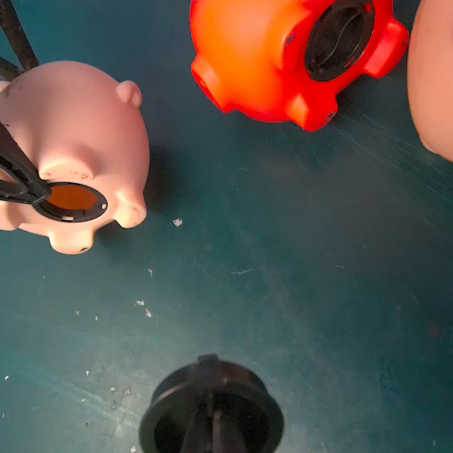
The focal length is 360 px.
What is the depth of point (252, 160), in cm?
26.1
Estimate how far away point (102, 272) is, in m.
0.28
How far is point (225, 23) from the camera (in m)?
0.20
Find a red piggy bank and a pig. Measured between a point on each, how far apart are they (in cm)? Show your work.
Red piggy bank: pixel (296, 26), depth: about 17.6 cm
Pig: pixel (71, 116), depth: about 20.9 cm
Gap across the image: about 12.4 cm
Depth gap = 20.9 - 17.6 = 3.3 cm
Distance = sqrt(gap across the image^2 + depth gap^2) = sqrt(12.4^2 + 3.3^2) = 12.8 cm
